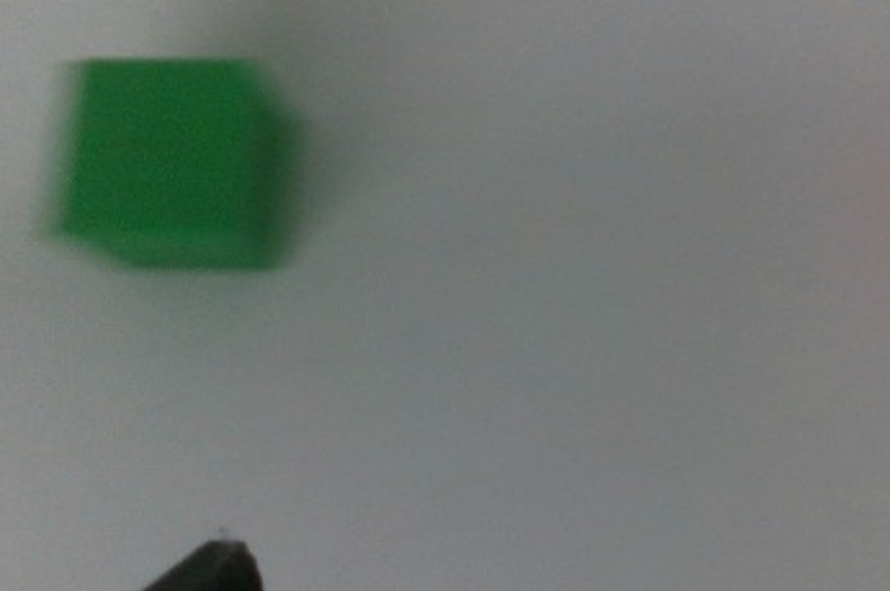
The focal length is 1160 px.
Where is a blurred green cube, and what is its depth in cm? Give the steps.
Pixel: (173, 168)
Edges: (62, 159), (291, 168)
Size in pixels = √((291 − 62)² + (168 − 159)²) = 229 px
Physical size ≈ 6.9 cm
Depth = focal length × physical size ÷ size in pixels = 1160 × 6.9 ÷ 229 = 35.0 cm
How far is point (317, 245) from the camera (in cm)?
36.3
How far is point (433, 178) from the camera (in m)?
0.365
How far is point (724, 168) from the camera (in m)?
0.361
